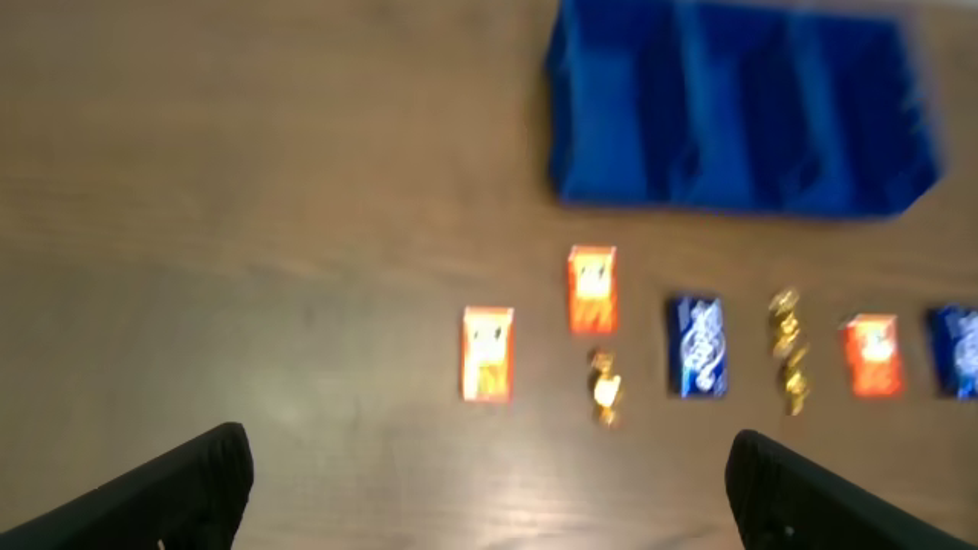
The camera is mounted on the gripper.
To make the gold candy near <605, 381> bump the orange pack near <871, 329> by a sideways shove, should the shove go rightward or leftward, as the camera sees it?
rightward
Is it true or false that the orange pack lies on the side of the gold candy near <605, 381> opposite the right?
false
